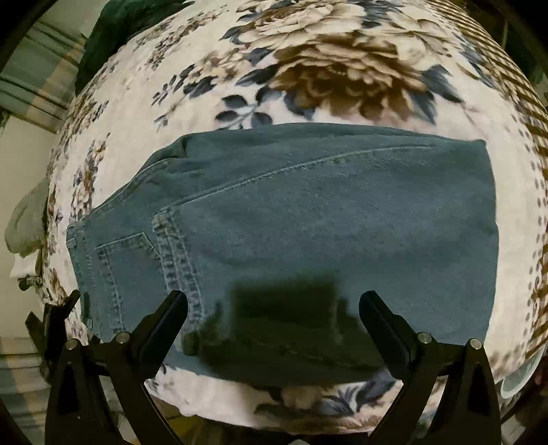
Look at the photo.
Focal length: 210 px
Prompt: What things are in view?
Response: Folded denim, a floral cloth, other fabrics around the edges, and black gripper fingers are in view.

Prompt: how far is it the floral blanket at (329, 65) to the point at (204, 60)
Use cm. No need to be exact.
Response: about 23 cm

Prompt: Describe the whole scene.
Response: A folded blue denim garment with visible stitching lies on a light cloth printed with brown flowers and dark blue leaves. Black gripper fingers reach in from the bottom on the left and right. Other fabrics are partly visible around the edges.

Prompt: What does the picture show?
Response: A folded piece of blue denim clothing lies on a floral cloth, with black gripper fingers reaching in from below.

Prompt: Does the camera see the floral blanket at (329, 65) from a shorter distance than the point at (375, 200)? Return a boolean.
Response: false

